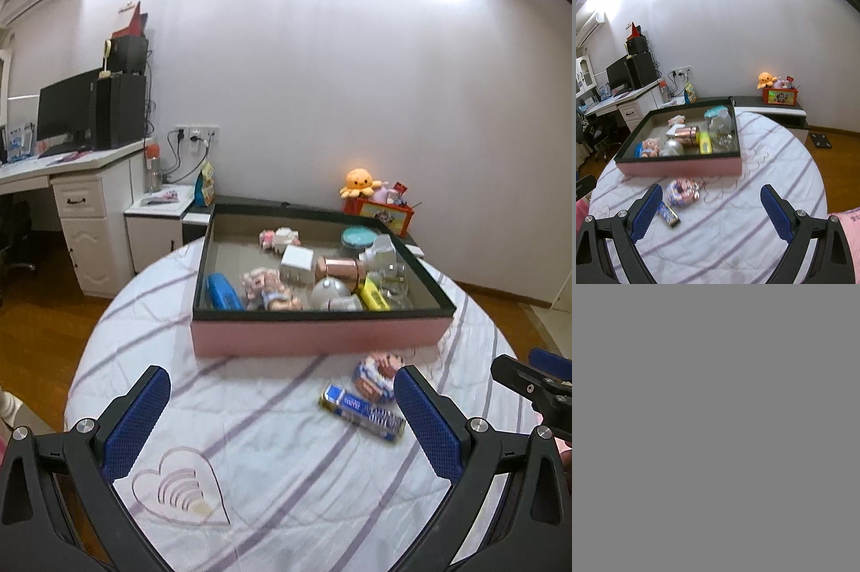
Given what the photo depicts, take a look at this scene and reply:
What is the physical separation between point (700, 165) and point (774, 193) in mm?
156

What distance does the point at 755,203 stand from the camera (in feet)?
0.630

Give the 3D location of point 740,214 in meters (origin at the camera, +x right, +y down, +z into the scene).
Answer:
(0.036, 0.109, 0.182)

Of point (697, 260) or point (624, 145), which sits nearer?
point (697, 260)

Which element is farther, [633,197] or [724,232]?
[633,197]

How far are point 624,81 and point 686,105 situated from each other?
1527mm

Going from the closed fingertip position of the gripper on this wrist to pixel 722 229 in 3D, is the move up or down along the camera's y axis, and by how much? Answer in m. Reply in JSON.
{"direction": "down", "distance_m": 0.082}

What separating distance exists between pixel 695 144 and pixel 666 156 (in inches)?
3.49

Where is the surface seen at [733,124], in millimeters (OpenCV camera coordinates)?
(40, -43, 337)

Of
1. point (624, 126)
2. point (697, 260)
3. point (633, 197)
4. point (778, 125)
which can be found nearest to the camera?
point (697, 260)

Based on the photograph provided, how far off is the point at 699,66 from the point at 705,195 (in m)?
1.364

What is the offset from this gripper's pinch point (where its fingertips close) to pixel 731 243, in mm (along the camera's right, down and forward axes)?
(27, 94, 21)

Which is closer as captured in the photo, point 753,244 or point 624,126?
point 753,244

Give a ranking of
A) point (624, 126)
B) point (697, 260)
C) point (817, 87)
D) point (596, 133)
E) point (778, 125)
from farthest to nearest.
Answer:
point (624, 126)
point (596, 133)
point (817, 87)
point (778, 125)
point (697, 260)

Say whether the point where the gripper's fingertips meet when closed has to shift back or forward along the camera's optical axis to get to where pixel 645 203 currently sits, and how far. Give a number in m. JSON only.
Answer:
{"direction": "back", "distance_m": 0.051}

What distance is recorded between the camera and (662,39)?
1055mm

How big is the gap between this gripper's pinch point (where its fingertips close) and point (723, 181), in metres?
0.114

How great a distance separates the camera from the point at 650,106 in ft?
3.980

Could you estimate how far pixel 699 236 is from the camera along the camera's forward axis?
160 mm

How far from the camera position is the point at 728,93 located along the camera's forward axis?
1388 mm

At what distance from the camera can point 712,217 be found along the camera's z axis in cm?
18.3

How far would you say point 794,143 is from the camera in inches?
11.34

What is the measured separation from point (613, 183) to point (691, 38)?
1.402 metres

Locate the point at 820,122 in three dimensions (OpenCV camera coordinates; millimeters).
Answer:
(1288, -267, 1318)

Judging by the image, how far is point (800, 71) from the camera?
105.7 cm

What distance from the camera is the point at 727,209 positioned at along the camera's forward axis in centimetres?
19.3

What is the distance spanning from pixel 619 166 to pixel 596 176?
1.747 meters
